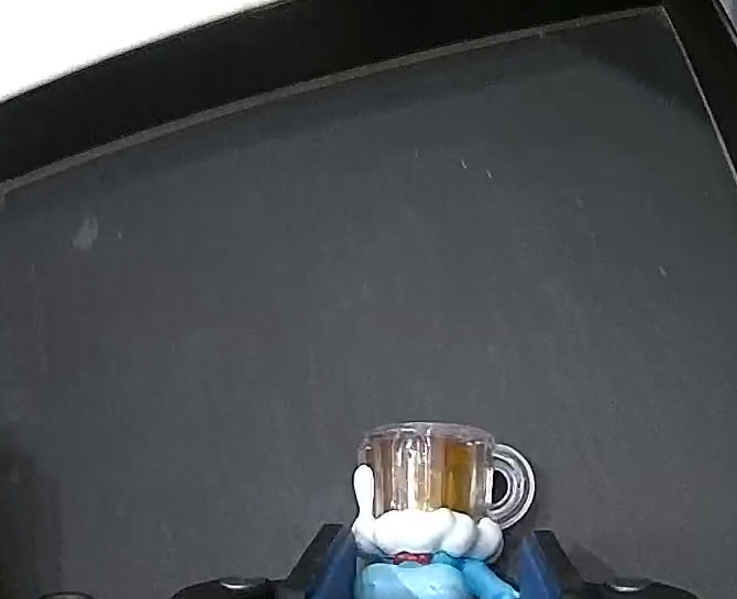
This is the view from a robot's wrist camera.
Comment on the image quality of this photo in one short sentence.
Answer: The image is somewhat soft and grainy, with an overexposed white area in the top left corner.
Please compare the black tray floor at 370,262 and the point at 681,490 and say which is nearer to the camera. Tell me briefly.
Answer: The point at 681,490.
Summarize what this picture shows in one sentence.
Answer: A gripper's dark jaws sit around a small blue and white figurine with a clear, amber-toned toy mug, above a dark grey surface with a raised black border.
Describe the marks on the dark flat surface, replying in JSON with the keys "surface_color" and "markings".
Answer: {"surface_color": "dark grey", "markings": "a few small pale scuffs and scratches"}
